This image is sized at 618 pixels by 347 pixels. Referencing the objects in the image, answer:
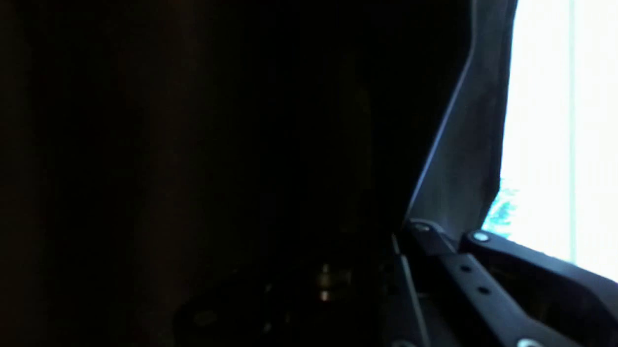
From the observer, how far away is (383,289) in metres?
0.088

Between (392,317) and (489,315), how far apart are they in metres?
0.021

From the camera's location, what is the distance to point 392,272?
95 mm

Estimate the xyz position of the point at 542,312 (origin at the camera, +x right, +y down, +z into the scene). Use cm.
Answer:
(6.6, 4.0, 10.3)

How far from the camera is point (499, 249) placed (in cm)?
11.2

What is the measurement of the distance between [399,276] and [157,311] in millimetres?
130

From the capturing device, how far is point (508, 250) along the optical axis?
0.112 meters

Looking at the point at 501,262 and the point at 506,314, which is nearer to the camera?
the point at 506,314

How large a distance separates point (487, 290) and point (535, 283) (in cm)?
2.7

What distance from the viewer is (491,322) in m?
0.075

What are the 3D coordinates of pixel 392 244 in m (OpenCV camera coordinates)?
(0.027, 0.023, 0.119)

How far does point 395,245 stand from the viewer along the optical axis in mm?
120

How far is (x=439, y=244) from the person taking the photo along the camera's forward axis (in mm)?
116

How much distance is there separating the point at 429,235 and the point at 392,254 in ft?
0.082

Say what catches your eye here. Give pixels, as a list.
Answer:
- curtain (169,127)

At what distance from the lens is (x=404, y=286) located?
0.089 meters
